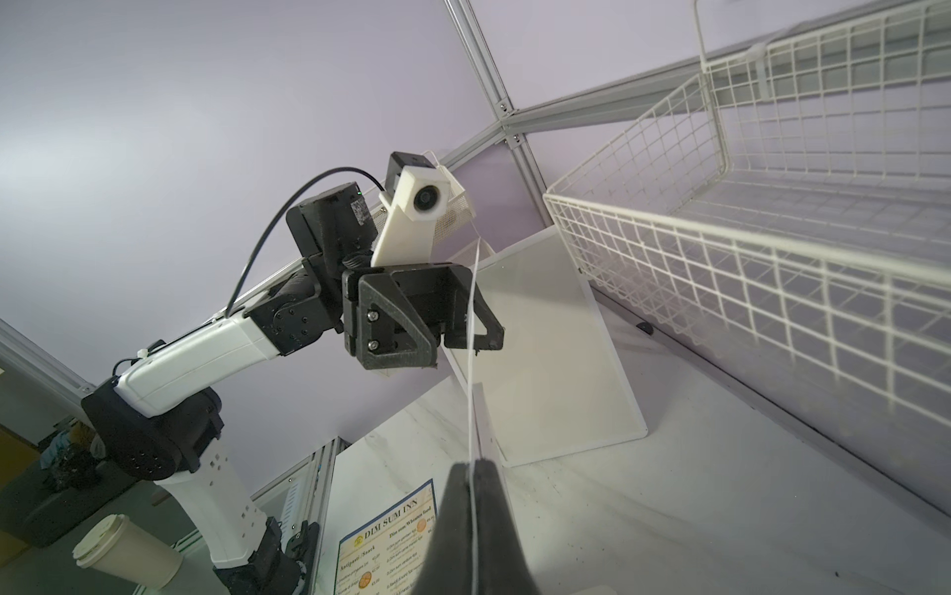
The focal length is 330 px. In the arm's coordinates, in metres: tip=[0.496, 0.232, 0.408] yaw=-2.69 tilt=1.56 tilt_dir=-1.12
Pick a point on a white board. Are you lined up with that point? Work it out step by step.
White board: pixel (559, 397)
Where the gripper would land, going straight down: below the image
Gap right in the image ≈ 0.000 m
Gap up in the image ≈ 0.307 m
Image right, in the arm's axes = (cos(yaw), sin(yaw)) = (cos(-2.69), sin(-2.69)) = (-0.900, -0.436)
Image up, in the arm's axes = (-sin(yaw), cos(yaw)) = (0.436, -0.900)
Move = gap right × image right + gap up × image up = 0.000 × (-0.900, -0.436) + 0.307 × (0.436, -0.900) = (0.134, -0.276) m
Goal = tip + move = (0.496, 0.232) + (0.134, -0.276) = (0.630, -0.044) m
Distance to move = √(0.134² + (-0.276)²) = 0.307 m
Lined up (within 0.02 m)? 0.307 ≥ 0.02, so no
